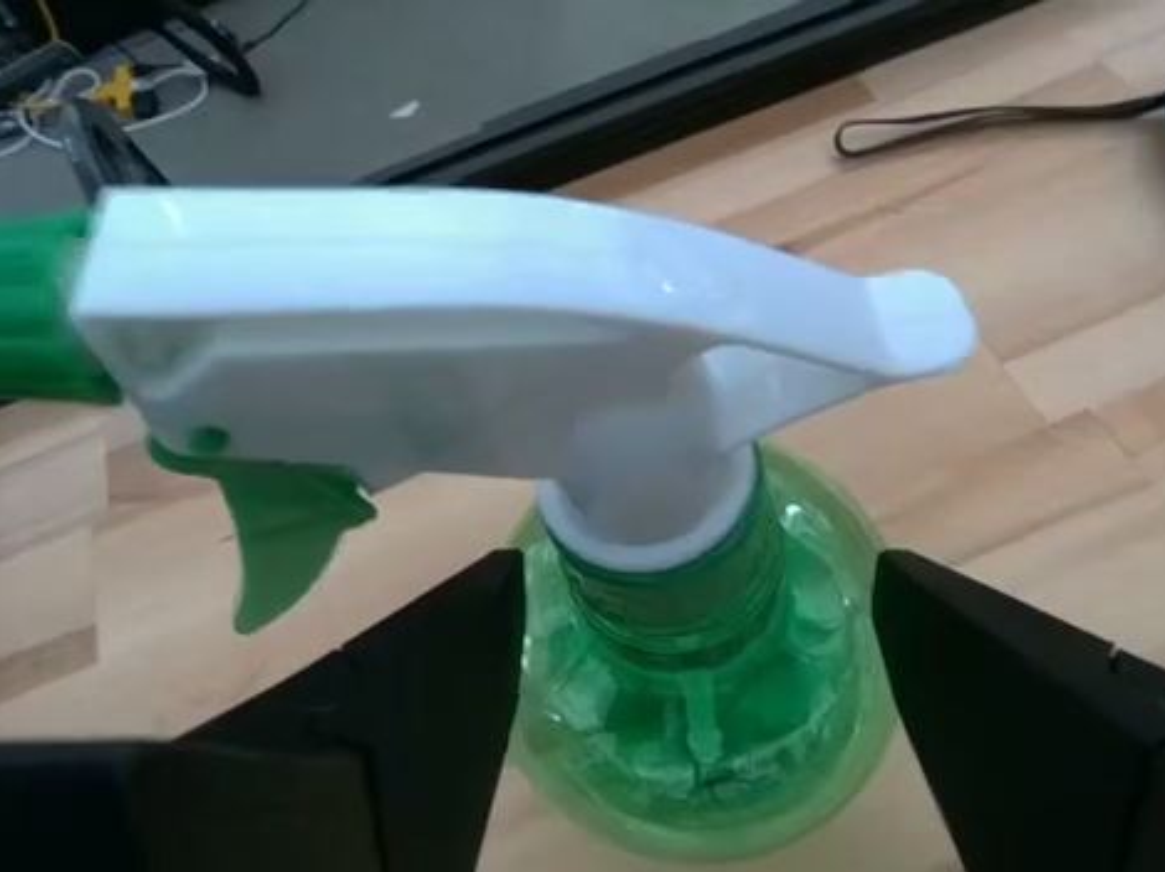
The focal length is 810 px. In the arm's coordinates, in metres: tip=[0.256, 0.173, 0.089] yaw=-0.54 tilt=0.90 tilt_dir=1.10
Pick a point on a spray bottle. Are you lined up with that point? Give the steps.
Spray bottle: pixel (355, 338)
Going straight down, the gripper lands at: (707, 592)
Error right in the image ≈ -0.028 m
Error up in the image ≈ 0.002 m
Image right, in the arm's axes = (cos(yaw), sin(yaw)) = (cos(-0.54), sin(-0.54)) = (0.858, -0.514)
Image up, in the arm's axes = (-sin(yaw), cos(yaw)) = (0.514, 0.858)
Move = error right × image right + error up × image up = -0.028 × (0.858, -0.514) + 0.002 × (0.514, 0.858) = (-0.023, 0.016) m
Target = tip + move = (0.256, 0.173) + (-0.023, 0.016) = (0.233, 0.189) m
Distance to move = √((-0.023)² + 0.016²) = 0.028 m
Lined up (within 0.02 m)? 0.028 ≥ 0.02, so no
